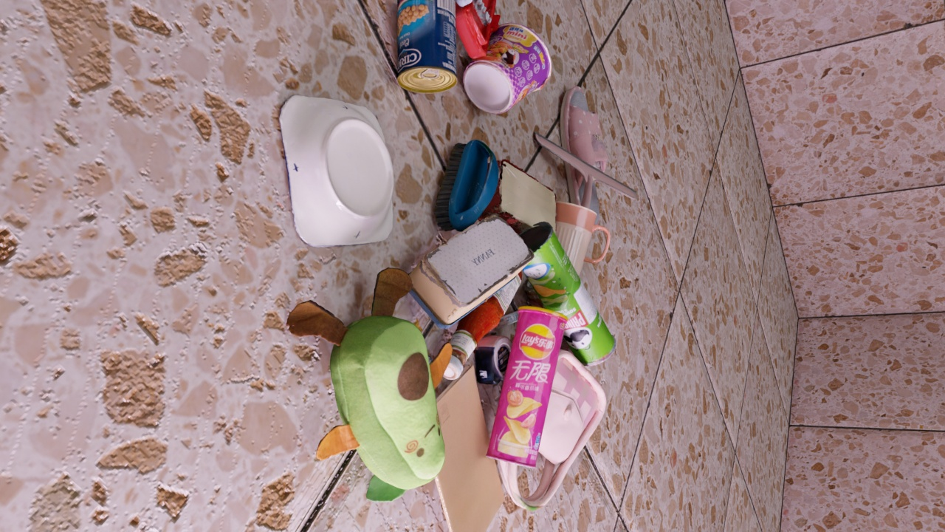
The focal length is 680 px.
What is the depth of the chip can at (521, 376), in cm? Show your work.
Opposite edges: (543, 308), (510, 462)
Real size across the view ~ 21.6 cm
Size in pixels = sqrt((543 - 510)**2 + (462 - 308)**2) = 157 px
Distance = focal length * real size / size in pixels = 680 * 21.6 / 157 = 93.6 cm
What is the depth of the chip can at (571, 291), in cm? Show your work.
Opposite edges: (537, 249), (601, 362)
Real size across the view ~ 19.4 cm
Size in pixels = sqrt((601 - 537)**2 + (362 - 249)**2) = 130 px
Distance = focal length * real size / size in pixels = 680 * 19.4 / 130 = 101.5 cm
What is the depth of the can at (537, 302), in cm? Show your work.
Opposite edges: (523, 285), (572, 348)
Real size across the view ~ 12.9 cm
Size in pixels = sqrt((572 - 523)**2 + (348 - 285)**2) = 80 px
Distance = focal length * real size / size in pixels = 680 * 12.9 / 80 = 109.7 cm
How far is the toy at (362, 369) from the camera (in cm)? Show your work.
Opposite edges: (387, 267), (385, 501)
Real size across the view ~ 25.1 cm
Size in pixels = sqrt((387 - 385)**2 + (501 - 267)**2) = 234 px
Distance = focal length * real size / size in pixels = 680 * 25.1 / 234 = 72.9 cm
